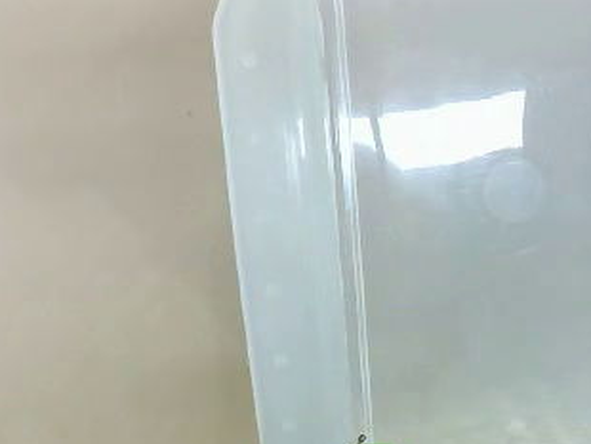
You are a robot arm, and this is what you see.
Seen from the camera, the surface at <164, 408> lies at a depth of 21.0 cm.
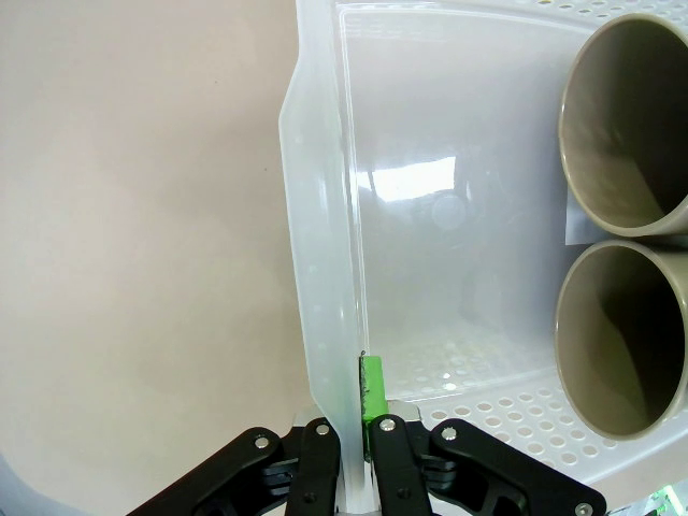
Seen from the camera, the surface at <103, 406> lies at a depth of 23.9 cm.
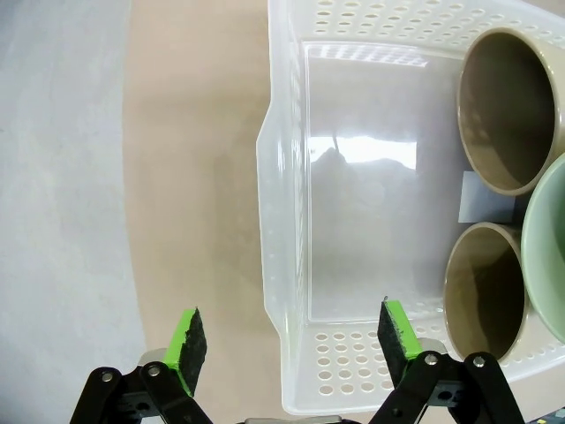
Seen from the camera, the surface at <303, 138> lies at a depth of 18.6 cm.
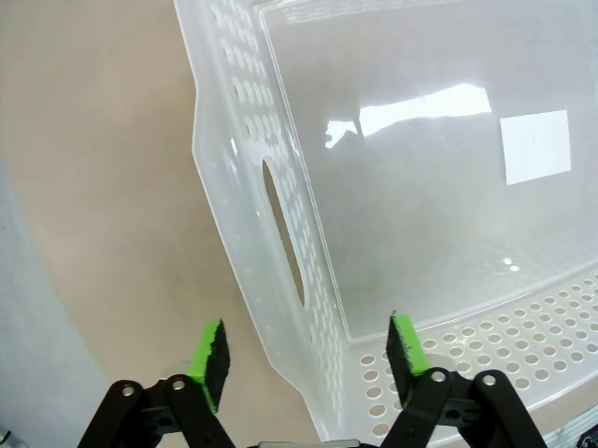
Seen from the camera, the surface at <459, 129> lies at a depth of 14.5 cm.
